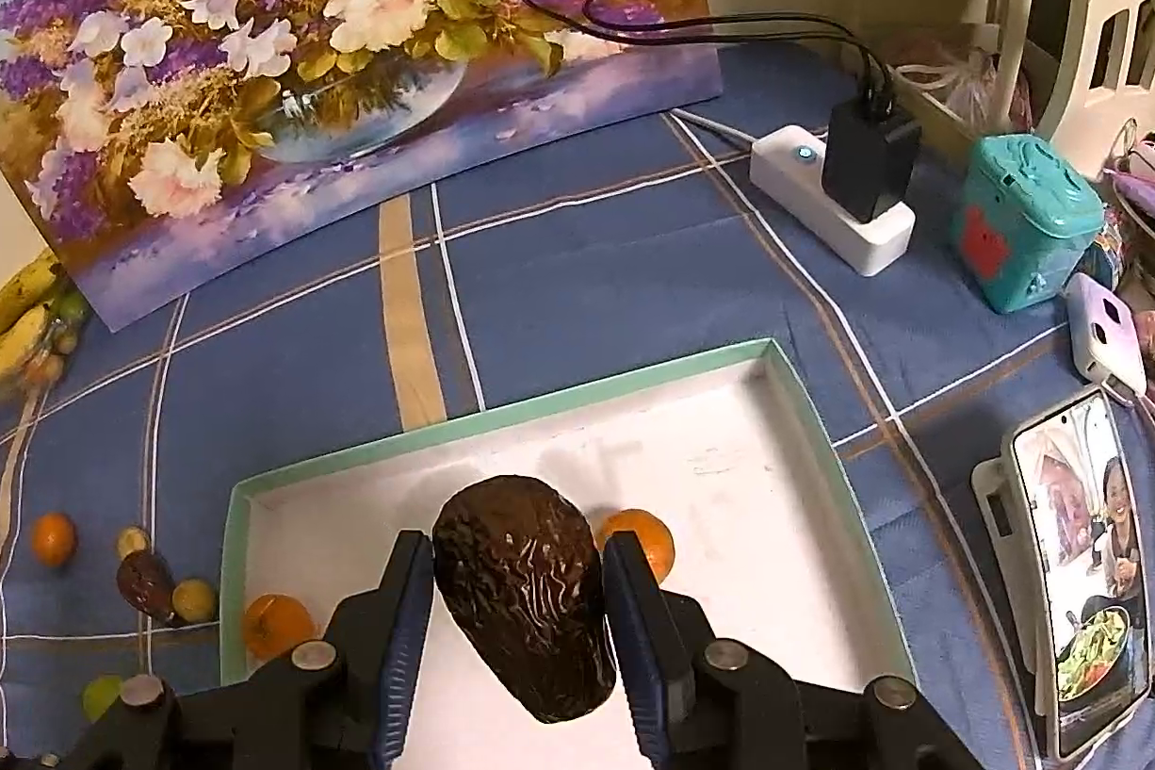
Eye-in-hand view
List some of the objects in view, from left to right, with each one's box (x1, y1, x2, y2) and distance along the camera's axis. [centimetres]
1. orange fruit: [31, 513, 77, 567]; 31.4 cm
2. green lime: [53, 287, 90, 326]; 45.4 cm
3. green lime: [82, 675, 123, 722]; 23.4 cm
4. orange fruit: [242, 594, 316, 662]; 23.9 cm
5. orange fruit: [596, 509, 675, 582]; 22.1 cm
6. white power strip: [750, 125, 915, 277]; 31.6 cm
7. black power adapter: [822, 97, 921, 223]; 24.1 cm

